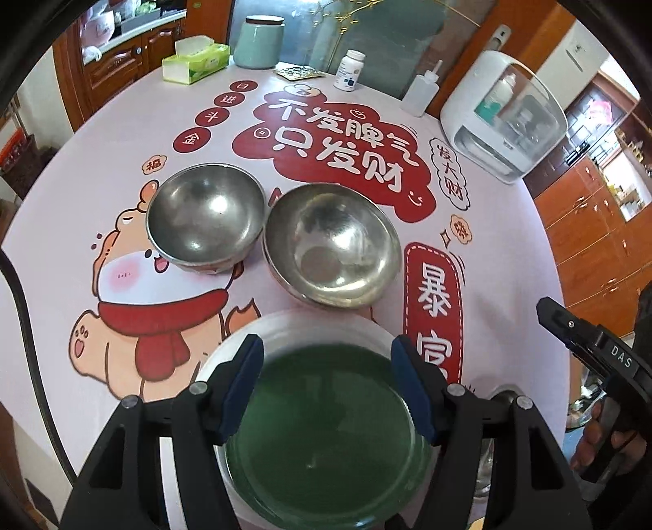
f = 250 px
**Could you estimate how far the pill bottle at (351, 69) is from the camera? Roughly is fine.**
0.40m.

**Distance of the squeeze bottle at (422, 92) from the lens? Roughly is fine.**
0.43m.

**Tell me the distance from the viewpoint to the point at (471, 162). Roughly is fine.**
0.49m.

